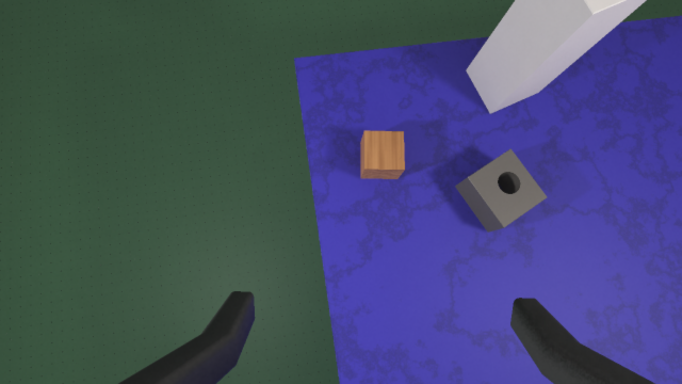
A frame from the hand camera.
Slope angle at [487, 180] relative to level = 0°
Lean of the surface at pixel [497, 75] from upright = 0°
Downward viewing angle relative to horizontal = 78°
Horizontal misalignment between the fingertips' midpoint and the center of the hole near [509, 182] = 21 cm
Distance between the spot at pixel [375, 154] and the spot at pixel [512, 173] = 15 cm
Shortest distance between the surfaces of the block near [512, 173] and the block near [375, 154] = 7 cm
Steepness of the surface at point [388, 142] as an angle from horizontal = 0°
